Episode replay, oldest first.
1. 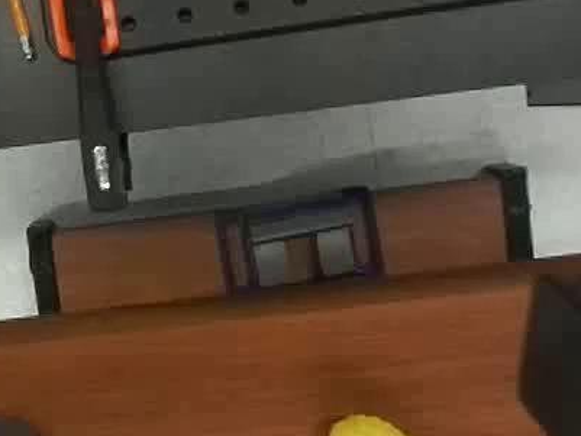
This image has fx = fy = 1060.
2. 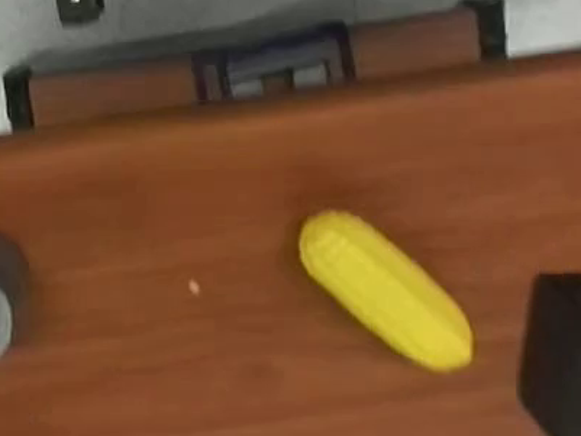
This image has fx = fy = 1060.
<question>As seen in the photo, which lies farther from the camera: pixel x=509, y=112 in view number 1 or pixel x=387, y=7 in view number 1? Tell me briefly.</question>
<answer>Pixel x=509, y=112 in view number 1 lies farther out.</answer>
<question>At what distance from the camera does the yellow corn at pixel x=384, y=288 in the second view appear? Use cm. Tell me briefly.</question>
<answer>44.7 cm or so.</answer>
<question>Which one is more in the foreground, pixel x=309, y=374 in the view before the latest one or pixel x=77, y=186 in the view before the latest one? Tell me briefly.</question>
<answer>Pixel x=309, y=374 in the view before the latest one is nearer.</answer>
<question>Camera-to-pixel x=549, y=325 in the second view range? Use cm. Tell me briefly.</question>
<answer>Pixel x=549, y=325 in the second view sits about 16.7 cm away.</answer>
